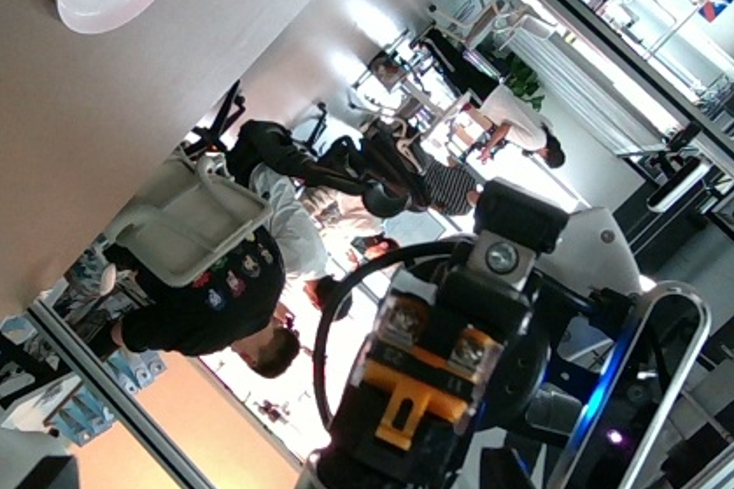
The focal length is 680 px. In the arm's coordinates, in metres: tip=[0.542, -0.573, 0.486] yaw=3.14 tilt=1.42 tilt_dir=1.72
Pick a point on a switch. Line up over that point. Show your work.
Switch: pixel (437, 398)
Going straight down, the gripper lands: above the picture
Offset right in the picture ~ 0.036 m
Offset up in the picture ~ -0.069 m
Picture right, in the arm's axes = (cos(yaw), sin(yaw)) = (cos(3.14), sin(3.14)) = (-1.000, 0.002)
Picture up, in the arm's axes = (-sin(yaw), cos(yaw)) = (-0.002, -1.000)
Move = offset right * picture right + offset up * picture up = 0.036 * (-1.000, 0.002) + (-0.069) * (-0.002, -1.000) = (-0.036, 0.069) m
Goal = tip + move = (0.542, -0.573) + (-0.036, 0.069) = (0.506, -0.504) m
Length of the move = sqrt((-0.036)**2 + 0.069**2) = 0.078 m
Already lined up (within 0.02 m)? 0.078 >= 0.02, so no
